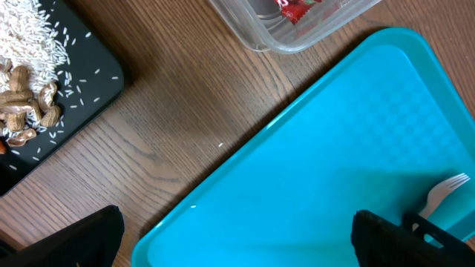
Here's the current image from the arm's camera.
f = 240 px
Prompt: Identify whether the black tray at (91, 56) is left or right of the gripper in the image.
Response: left

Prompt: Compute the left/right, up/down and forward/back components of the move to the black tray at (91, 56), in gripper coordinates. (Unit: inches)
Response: left by 5.5, up by 1.5, forward by 6.5

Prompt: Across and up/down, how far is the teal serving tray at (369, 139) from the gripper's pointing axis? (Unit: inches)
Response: right by 6.0, down by 2.2

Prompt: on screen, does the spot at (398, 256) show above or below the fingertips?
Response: below

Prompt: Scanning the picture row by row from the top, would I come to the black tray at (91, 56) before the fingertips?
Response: yes

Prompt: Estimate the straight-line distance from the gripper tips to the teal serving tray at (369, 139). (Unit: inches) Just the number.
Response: 9.4

